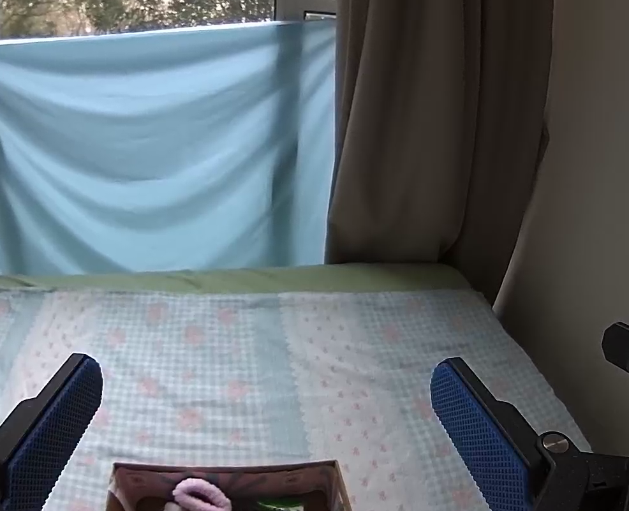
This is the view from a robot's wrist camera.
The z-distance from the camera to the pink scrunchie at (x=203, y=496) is 431 millimeters.
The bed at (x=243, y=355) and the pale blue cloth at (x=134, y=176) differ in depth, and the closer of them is the bed.
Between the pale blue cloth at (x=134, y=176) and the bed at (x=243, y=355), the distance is 622 millimeters.
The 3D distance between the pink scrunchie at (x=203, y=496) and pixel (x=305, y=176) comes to 916 millimeters.
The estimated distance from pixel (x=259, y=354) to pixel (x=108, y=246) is 679 millimeters.
